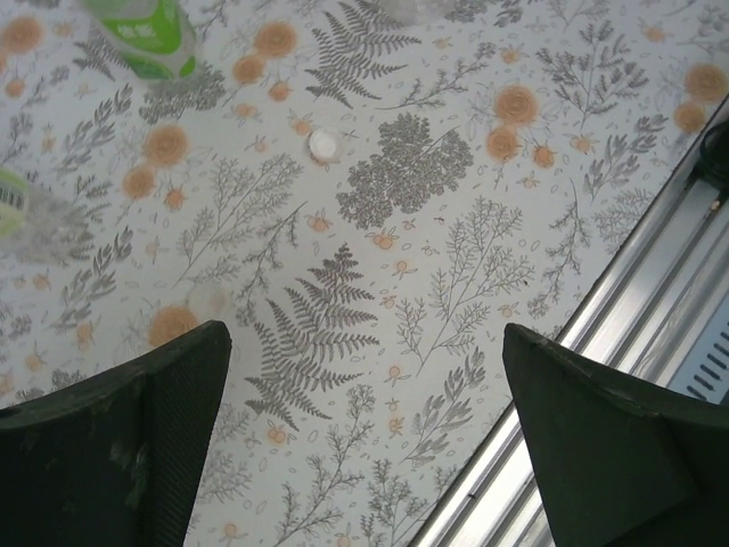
I'd like the distance from the camera to point column 519, row 499. Report lengths in inches. No need to be exact.
Maybe 14 in.

Please tell me the depth of point column 113, row 116 as seen from the camera. Report lengths in inches. No need to be exact.
About 16 in.

Check: point column 196, row 22 nearer than 9 in to camera?
no

With point column 648, row 443 as zero, what's the depth of point column 205, row 197? Report lengths in inches. No need to be exact.
It's 13 in deeper.

